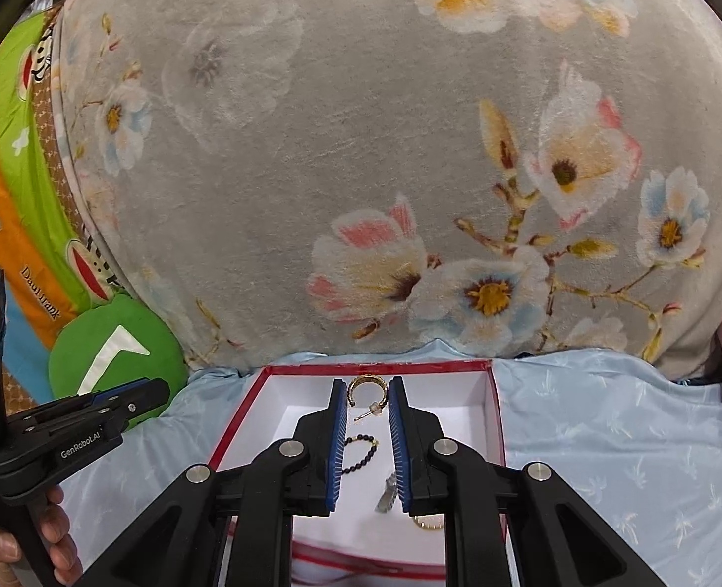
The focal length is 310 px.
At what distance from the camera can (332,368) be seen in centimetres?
41.4

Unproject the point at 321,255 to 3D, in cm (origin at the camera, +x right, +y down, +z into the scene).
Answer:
(-5.2, -5.1, 41.0)

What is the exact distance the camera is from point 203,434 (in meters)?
0.435

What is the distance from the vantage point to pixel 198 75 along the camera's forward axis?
0.277m

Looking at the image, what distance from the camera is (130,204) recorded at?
1.343ft

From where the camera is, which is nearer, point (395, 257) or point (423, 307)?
point (395, 257)

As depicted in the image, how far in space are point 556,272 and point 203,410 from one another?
0.613 metres

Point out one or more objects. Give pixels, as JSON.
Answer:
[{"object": "gold hoop earring", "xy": [364, 384]}, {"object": "black bead chain", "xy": [361, 451]}]

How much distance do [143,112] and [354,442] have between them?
0.581 meters

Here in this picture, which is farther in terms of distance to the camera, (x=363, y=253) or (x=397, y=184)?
(x=363, y=253)

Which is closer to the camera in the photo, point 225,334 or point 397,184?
point 397,184

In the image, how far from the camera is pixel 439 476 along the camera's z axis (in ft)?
0.219

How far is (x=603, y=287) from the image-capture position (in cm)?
34.6

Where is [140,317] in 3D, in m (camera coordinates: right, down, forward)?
(-0.497, 0.044, 0.564)

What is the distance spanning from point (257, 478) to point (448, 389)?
1.201ft

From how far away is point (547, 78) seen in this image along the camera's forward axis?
22.5cm

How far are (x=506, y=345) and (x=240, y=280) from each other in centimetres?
44.0

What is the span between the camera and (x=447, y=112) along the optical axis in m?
0.278
